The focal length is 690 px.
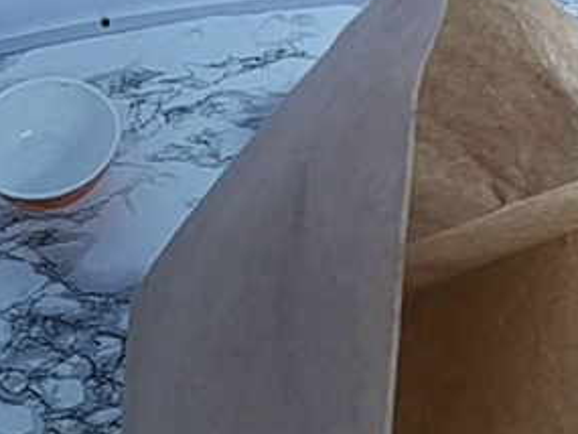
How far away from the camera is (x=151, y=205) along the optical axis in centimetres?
54.1

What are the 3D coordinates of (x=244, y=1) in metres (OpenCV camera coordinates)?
(-0.049, -0.227, 0.698)

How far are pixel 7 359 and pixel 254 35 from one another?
0.388m

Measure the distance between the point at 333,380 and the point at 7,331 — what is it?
430 millimetres

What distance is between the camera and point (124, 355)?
0.465m

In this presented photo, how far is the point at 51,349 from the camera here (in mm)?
463

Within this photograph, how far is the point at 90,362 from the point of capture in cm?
46.4

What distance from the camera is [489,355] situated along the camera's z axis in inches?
8.48

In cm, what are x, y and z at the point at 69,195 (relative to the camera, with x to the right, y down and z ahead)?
(-15.8, -1.7, 48.1)

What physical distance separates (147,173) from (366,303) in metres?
0.487

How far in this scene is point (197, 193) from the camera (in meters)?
0.554

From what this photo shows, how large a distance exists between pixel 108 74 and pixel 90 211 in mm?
151

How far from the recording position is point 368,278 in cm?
9.1

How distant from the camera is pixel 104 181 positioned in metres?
0.547

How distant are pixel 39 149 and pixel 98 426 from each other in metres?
0.227

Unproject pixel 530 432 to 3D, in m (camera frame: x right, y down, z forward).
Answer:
(0.076, 0.067, 0.198)

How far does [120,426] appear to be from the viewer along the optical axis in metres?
0.438

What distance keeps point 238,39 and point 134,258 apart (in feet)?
0.858
